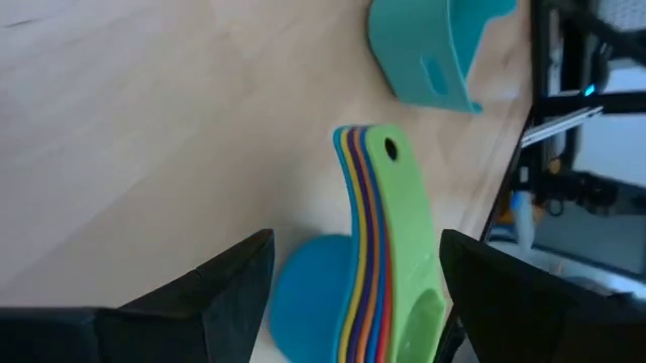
The TCP reaches the light blue cup near column 409, row 50 after a tool-frame translation of 0.04 metres right, 0.06 metres up and 0.12 metres forward.
